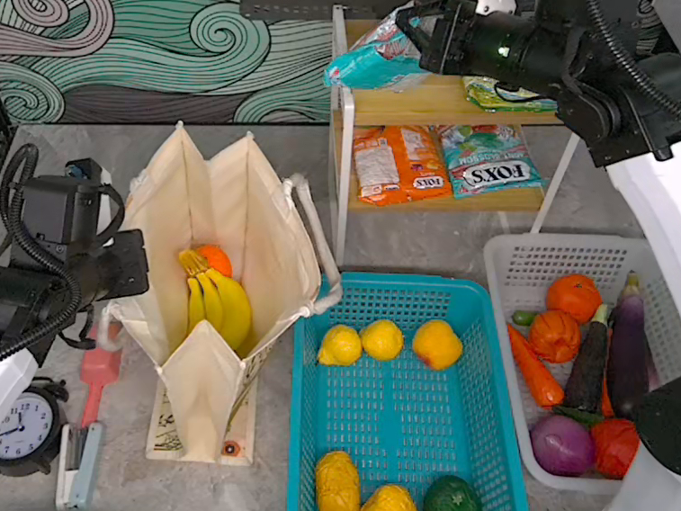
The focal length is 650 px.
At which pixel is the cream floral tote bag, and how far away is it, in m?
(237, 248), 1.043 m
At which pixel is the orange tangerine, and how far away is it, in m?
(214, 256), 0.982 m
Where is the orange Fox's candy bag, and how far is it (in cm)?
(392, 165), 93.3 cm
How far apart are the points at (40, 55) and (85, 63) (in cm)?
8.3
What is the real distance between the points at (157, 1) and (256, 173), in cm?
41.8
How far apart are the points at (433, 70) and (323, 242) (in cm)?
35.5
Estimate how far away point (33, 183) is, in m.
0.554
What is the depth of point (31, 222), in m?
0.554
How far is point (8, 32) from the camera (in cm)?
112.9
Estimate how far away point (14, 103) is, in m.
1.235
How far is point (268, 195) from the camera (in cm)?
80.6
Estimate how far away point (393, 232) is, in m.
1.087
